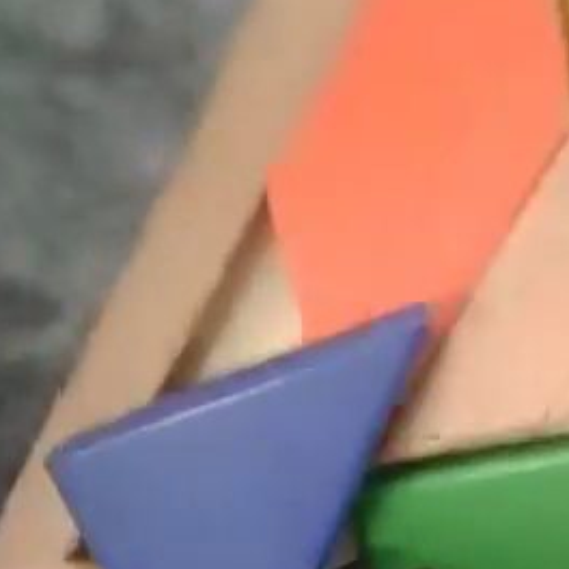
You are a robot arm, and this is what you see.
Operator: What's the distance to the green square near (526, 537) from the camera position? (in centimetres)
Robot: ~12 centimetres.
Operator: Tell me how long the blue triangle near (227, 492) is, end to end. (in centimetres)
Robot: ~4 centimetres.
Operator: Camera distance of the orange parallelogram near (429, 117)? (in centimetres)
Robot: ~11 centimetres.
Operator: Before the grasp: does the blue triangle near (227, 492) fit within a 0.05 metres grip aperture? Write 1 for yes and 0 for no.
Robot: 1
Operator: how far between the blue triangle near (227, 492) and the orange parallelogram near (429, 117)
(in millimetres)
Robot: ~48 millimetres.
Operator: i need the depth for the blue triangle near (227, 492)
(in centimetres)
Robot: ~11 centimetres.
